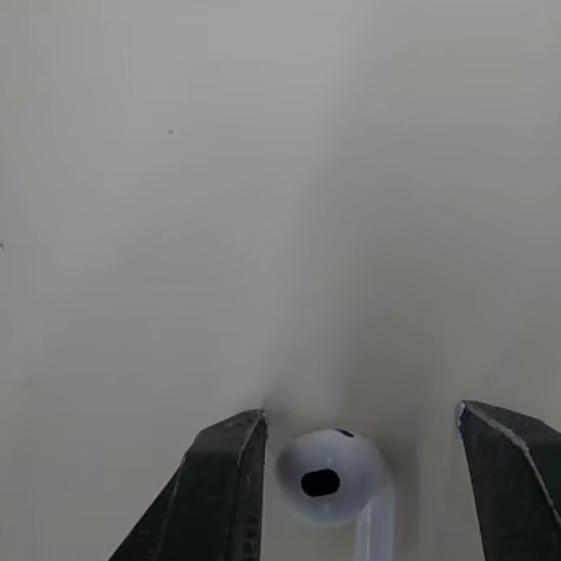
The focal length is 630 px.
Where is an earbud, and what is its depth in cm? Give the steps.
Pixel: (334, 475)
Endpoints: (321, 526), (392, 484)
Span in the image = √((392 - 321)² + (526 - 484)²) = 82 px
Real span ≈ 1.4 cm
Distance from the camera = focal length × real span / span in the image = 630 × 1.4 / 82 = 10.8 cm
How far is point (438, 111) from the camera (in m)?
0.096
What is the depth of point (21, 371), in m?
0.104
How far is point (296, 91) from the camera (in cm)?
9.6
